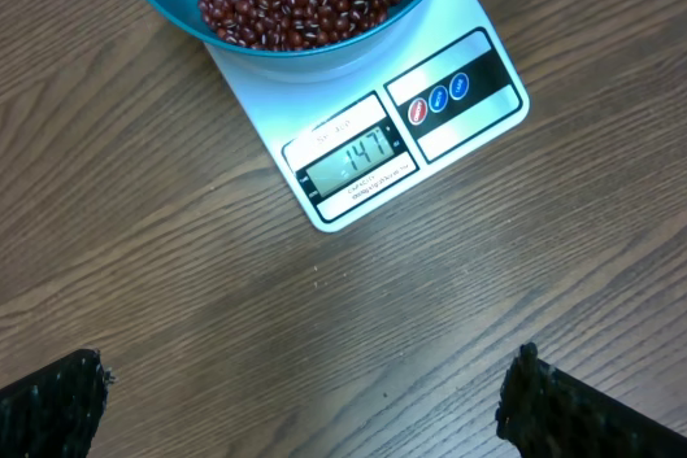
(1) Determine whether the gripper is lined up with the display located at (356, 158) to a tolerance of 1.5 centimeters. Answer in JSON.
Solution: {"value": false}
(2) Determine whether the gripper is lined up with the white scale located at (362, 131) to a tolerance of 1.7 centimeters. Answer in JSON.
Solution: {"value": false}
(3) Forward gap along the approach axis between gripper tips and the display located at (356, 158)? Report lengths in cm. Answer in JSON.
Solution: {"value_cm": 18.0}
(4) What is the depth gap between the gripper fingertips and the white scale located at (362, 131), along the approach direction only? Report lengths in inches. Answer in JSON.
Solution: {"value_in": 7.3}
